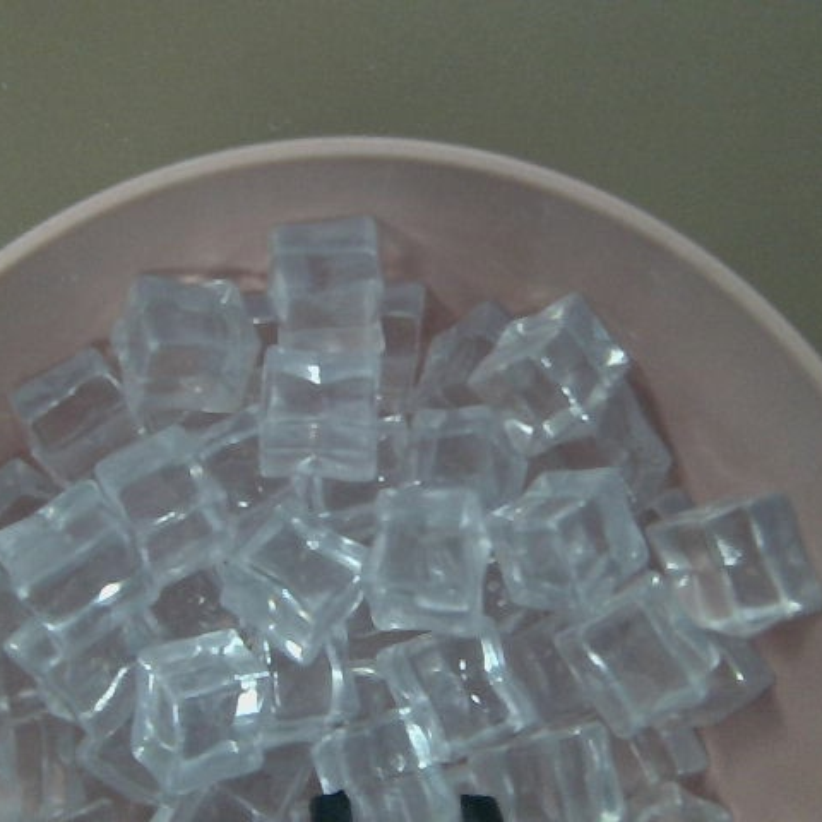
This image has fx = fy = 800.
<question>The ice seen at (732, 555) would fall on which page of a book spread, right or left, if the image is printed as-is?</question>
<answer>right</answer>
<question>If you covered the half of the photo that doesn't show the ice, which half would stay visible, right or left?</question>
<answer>right</answer>
